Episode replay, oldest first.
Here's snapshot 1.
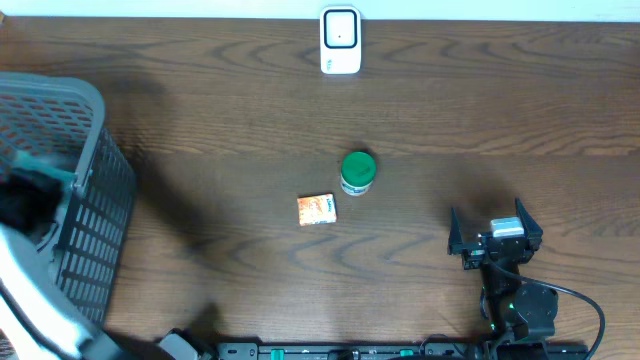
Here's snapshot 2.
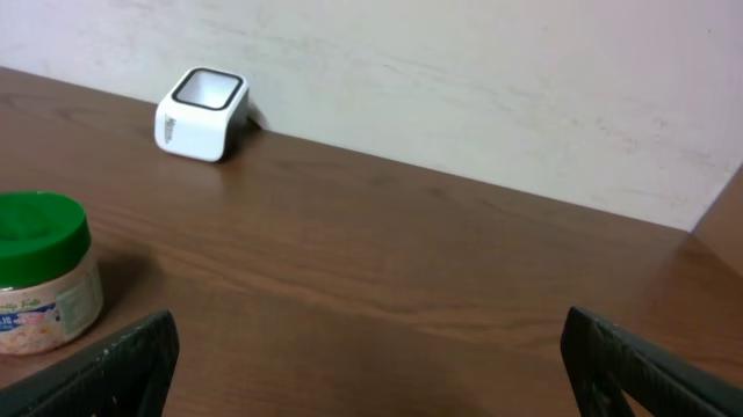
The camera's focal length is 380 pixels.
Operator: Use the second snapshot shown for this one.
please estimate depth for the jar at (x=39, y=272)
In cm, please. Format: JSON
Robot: {"result_cm": 20.3}
